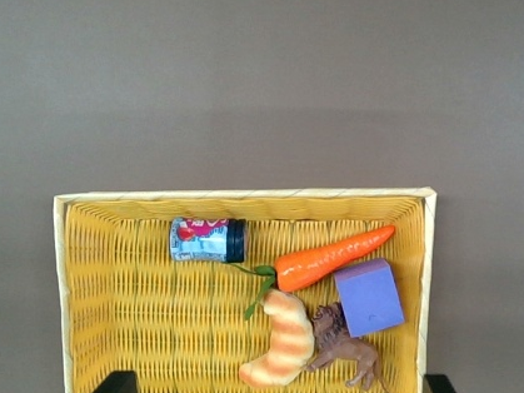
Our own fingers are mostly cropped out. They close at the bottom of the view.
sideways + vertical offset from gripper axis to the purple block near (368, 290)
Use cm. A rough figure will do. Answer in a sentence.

The in-plane displacement from the gripper axis to the purple block near (368, 290) amounts to 7 centimeters to the right and 7 centimeters down.

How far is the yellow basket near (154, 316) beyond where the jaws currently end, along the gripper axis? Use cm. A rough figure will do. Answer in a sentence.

Along where the gripper points, the separation between its tips and the yellow basket near (154, 316) is 39 centimeters.

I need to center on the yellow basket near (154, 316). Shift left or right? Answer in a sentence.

Relative to the gripper, the yellow basket near (154, 316) is on the left.

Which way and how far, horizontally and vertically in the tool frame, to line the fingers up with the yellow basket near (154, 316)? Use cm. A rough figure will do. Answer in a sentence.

The sideways and vertical offset from the gripper's axis to the yellow basket near (154, 316) is 18 centimeters to the left and 11 centimeters down.

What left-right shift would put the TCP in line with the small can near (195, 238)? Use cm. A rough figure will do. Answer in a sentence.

Laterally, the small can near (195, 238) lies away from the gripper tips by 11 centimeters to the left.

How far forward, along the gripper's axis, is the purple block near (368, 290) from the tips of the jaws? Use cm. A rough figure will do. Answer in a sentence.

The fingertips would draw level with the purple block near (368, 290) after a forward move of 34 centimeters.

